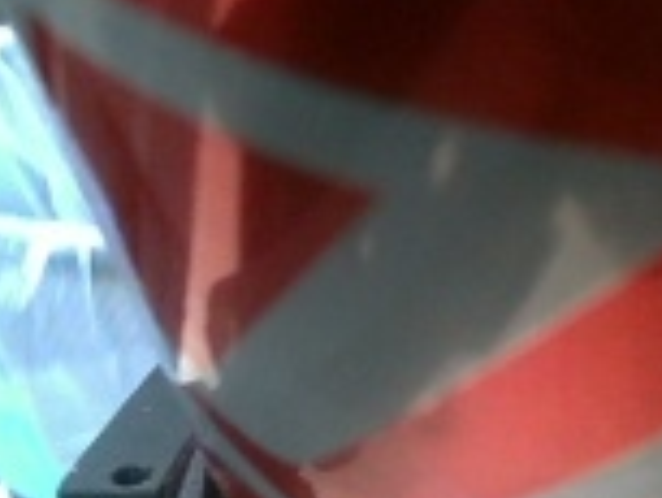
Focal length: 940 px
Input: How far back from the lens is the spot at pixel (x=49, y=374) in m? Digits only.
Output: 0.210
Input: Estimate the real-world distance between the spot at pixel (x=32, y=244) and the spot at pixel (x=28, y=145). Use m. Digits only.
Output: 0.160
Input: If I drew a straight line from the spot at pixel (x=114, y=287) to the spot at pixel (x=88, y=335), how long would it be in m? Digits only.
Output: 0.012
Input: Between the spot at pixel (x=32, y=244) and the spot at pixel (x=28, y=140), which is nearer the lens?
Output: spot at pixel (x=32, y=244)
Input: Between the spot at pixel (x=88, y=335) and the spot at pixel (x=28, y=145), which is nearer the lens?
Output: spot at pixel (x=88, y=335)
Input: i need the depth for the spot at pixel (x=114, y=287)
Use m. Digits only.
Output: 0.203
